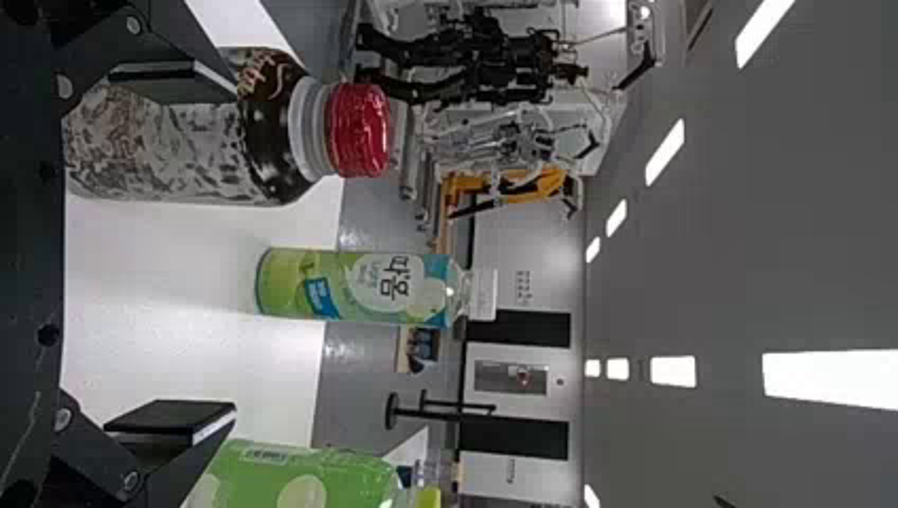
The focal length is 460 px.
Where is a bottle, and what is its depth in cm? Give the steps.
Position in the image: (394, 288)
Opposite edges: (374, 320), (377, 253)
Size in the image = sqrt((377 - 374)^2 + (320 - 253)^2) = 67 px
Real size ≈ 5.0 cm
Depth = focal length * real size / size in the image = 460 * 5.0 / 67 = 34.3 cm
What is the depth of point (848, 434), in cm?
230.3
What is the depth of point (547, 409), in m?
9.251
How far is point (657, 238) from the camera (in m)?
5.439
